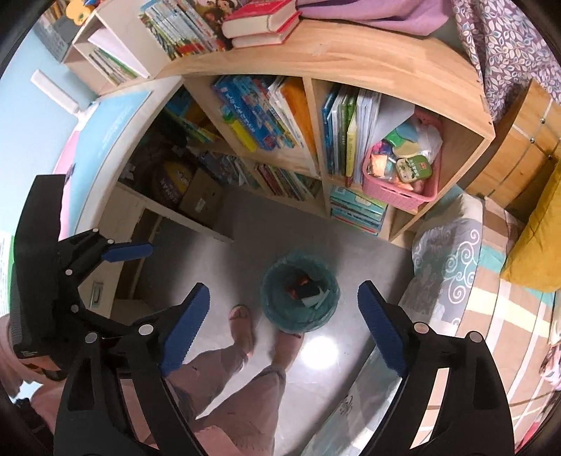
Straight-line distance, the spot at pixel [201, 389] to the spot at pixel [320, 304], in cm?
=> About 53.3 centimeters.
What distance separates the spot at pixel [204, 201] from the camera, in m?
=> About 0.912 meters.
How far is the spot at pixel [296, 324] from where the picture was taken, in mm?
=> About 659 millimeters.
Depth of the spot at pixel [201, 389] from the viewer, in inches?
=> About 15.7 inches.
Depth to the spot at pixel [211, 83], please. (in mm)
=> About 418 millimeters.
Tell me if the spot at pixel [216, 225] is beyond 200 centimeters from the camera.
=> Nope.
